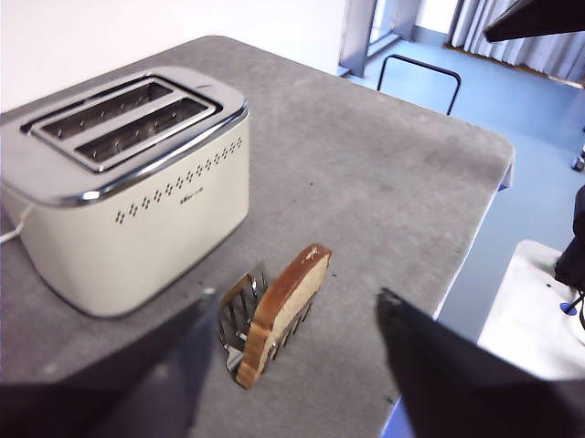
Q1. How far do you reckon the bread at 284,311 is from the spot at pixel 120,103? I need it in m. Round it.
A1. 0.30 m.

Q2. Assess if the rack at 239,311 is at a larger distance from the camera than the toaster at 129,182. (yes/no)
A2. Yes.

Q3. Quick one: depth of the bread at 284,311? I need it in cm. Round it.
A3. 34 cm.

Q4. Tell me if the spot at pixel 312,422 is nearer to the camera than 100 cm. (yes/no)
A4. Yes.

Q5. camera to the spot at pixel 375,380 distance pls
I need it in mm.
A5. 432 mm.

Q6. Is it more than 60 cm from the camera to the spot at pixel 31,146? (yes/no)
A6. No.

